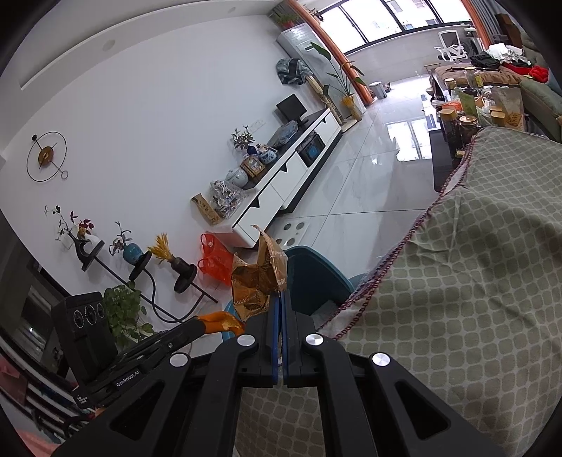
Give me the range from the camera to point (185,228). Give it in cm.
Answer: Its depth is about 153.2cm.
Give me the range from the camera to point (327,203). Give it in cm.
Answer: Its depth is about 161.7cm.
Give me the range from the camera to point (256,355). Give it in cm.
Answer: Its depth is about 7.2cm.
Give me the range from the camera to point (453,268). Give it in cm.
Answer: Its depth is about 11.4cm.
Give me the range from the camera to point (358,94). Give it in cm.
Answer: Its depth is about 255.1cm.
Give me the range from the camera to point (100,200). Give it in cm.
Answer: Its depth is about 108.9cm.
